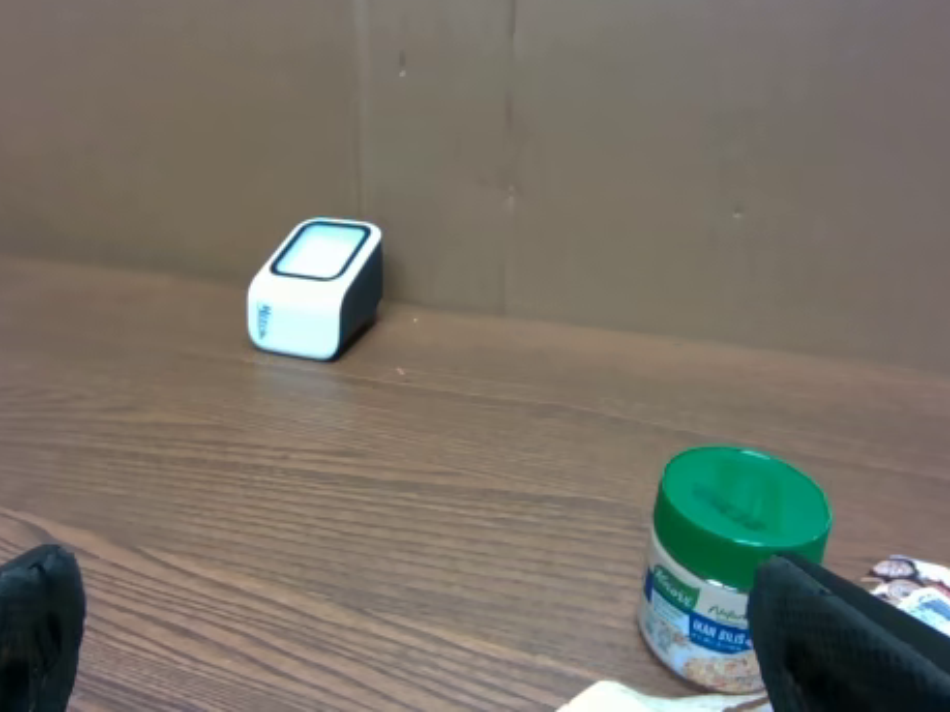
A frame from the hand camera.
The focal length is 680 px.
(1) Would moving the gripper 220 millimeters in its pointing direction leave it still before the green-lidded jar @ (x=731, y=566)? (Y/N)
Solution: N.
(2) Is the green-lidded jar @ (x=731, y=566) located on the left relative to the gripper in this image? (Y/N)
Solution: N.
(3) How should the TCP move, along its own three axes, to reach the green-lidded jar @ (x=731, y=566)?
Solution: 110 millimeters right, 109 millimeters down, 120 millimeters forward.
